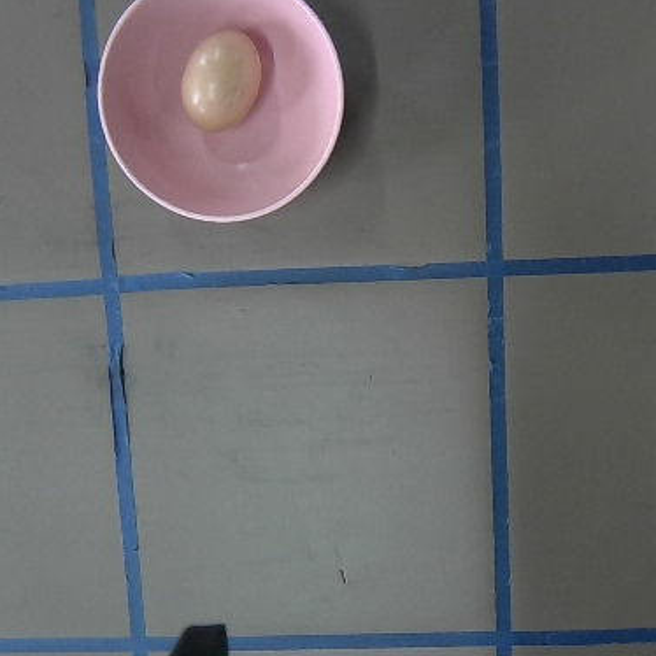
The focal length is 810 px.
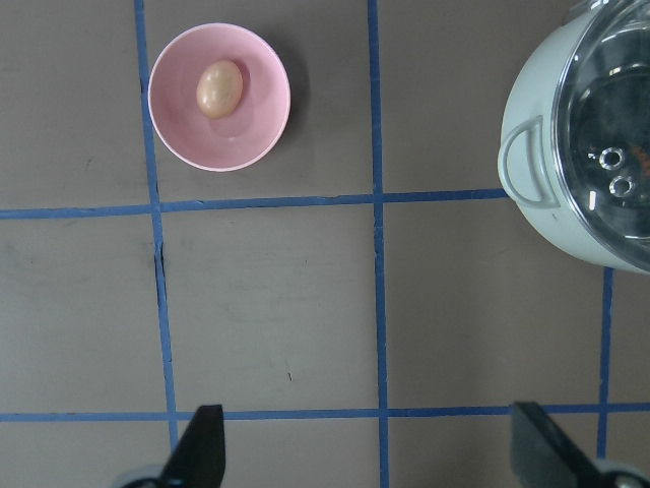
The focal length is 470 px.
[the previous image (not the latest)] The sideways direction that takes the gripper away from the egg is right.
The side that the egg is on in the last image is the left.
